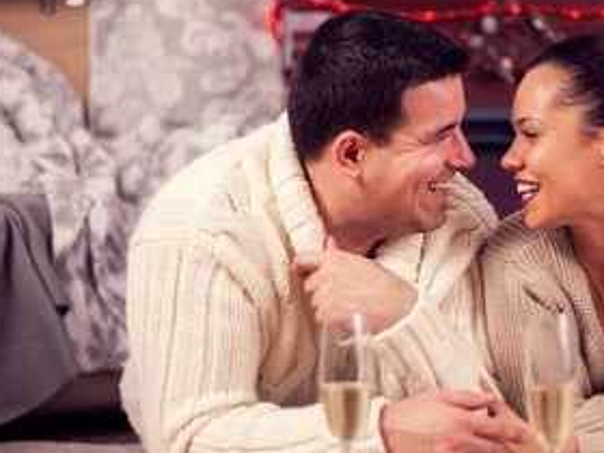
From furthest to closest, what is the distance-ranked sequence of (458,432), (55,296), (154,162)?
(154,162)
(55,296)
(458,432)

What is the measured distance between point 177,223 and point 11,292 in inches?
48.1

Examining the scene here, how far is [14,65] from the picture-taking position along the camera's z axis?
4.29 meters

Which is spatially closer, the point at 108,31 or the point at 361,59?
the point at 361,59

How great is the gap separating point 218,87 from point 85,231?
1.48 metres

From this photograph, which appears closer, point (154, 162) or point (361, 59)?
point (361, 59)

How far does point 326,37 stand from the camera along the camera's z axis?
2102 mm

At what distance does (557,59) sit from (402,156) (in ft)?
0.91

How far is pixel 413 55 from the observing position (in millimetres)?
2059

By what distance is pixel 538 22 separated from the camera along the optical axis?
4.59m

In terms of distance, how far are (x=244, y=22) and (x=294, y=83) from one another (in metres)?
2.79

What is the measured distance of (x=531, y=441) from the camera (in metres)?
1.91

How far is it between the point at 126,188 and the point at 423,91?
2.26 metres

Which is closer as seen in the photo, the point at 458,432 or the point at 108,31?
the point at 458,432

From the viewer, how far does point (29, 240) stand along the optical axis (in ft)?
10.7

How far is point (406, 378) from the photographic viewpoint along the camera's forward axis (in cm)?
201

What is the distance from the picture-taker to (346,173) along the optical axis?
210 centimetres

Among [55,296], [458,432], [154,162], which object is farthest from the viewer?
[154,162]

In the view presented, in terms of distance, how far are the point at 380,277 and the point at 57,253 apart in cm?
156

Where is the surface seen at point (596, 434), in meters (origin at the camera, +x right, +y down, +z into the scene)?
(0.42, 0.30, 2.04)

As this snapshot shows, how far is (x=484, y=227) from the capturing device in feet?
7.51

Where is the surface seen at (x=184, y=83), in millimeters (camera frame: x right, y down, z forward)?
(-394, -483, 4925)

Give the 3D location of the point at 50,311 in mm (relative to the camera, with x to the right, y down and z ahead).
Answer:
(-535, 181, 3175)
